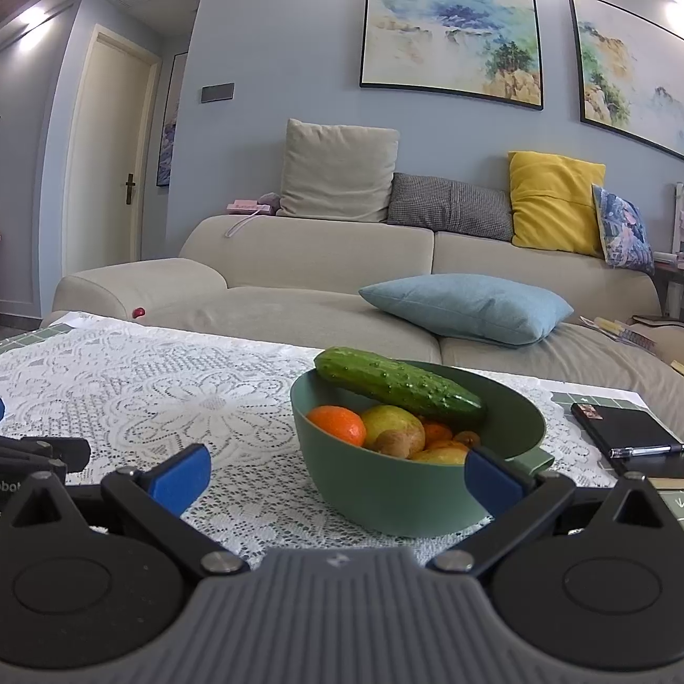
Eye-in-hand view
If the camera pans left, will the black notebook near 612,428 drift toward the middle of the frame? Format: JSON Answer: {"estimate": "no"}
Held up as a printed transparency and seen from its reverse side, which side of the cucumber near 395,383 would the black notebook near 612,428 be on, right or left? Format: JSON Answer: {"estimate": "left"}
In the camera image, which one lacks the other on its left side: the pen near 626,452 or the yellow-green fruit near 381,419? Format: JSON Answer: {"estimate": "the yellow-green fruit"}
